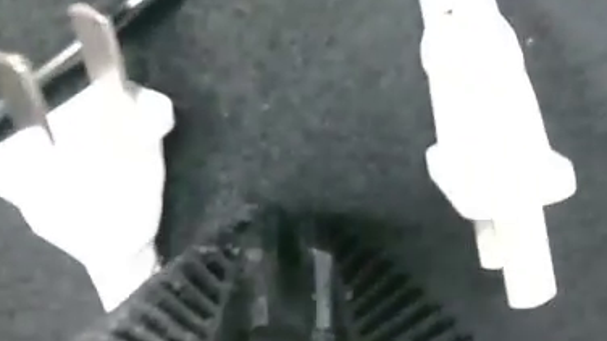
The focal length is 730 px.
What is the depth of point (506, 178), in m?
0.092
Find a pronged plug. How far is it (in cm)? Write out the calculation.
Position in the image: (86, 168)
Endpoints: (15, 208), (164, 95)
Size in the image = sqrt((164 - 15)^2 + (208 - 95)^2) = 187 px
True size: about 2.5 cm
Distance = focal length * true size / size in the image = 730 * 2.5 / 187 = 9.8 cm
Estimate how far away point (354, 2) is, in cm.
9.8
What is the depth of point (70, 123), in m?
0.098
